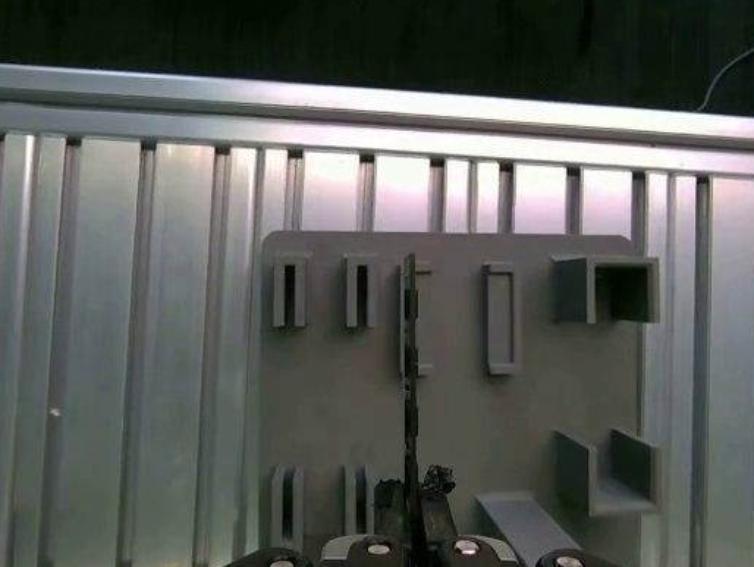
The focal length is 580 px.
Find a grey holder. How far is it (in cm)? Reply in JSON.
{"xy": [624, 488], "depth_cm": 29.7}
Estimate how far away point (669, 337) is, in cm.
33.3
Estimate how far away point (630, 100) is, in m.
1.191
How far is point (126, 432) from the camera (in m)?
0.305
